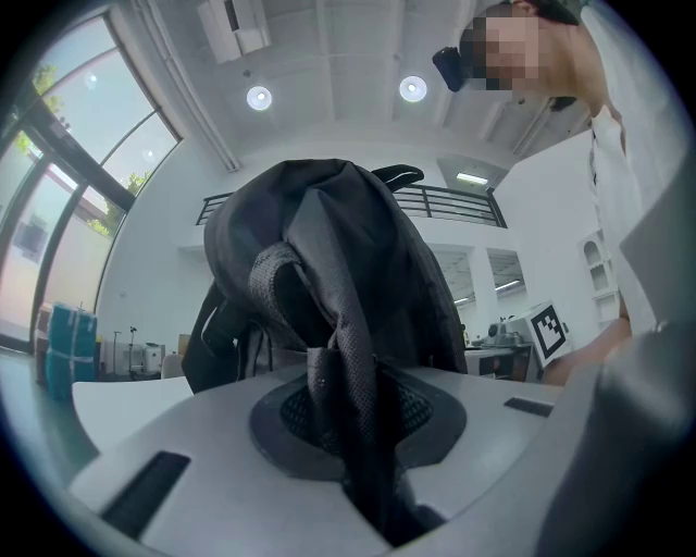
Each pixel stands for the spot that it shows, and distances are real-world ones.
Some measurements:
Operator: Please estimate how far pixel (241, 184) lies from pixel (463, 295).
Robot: Close to 6.73 m.
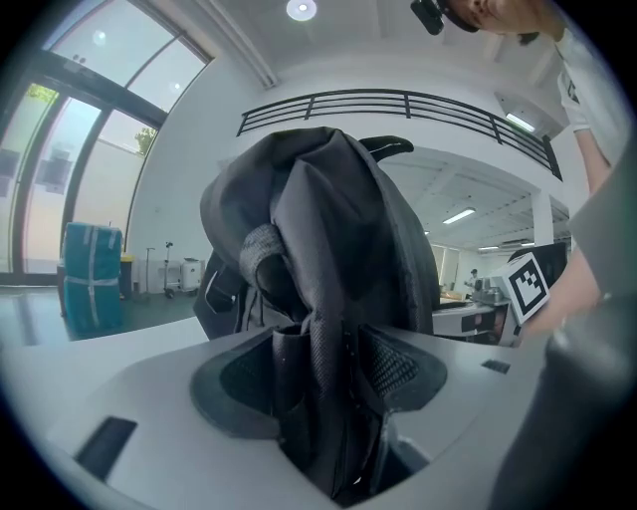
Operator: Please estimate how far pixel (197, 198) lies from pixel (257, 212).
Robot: Close to 2.87 m.
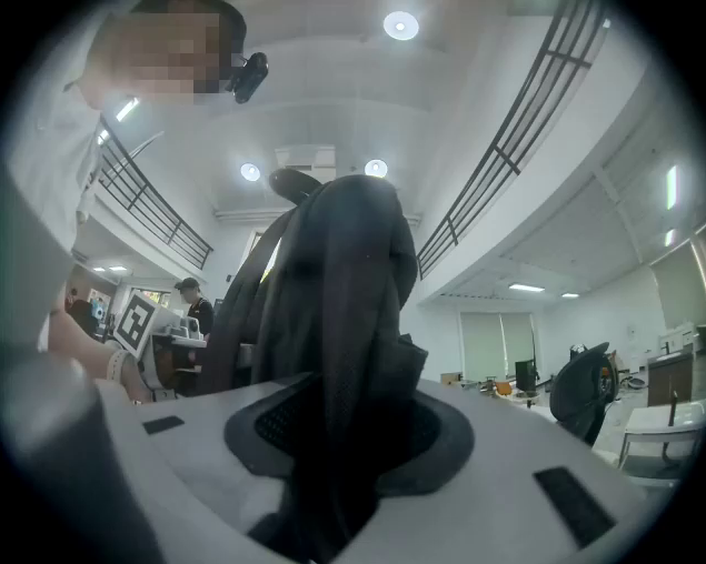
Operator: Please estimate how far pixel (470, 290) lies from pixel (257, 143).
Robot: Close to 5.89 m.
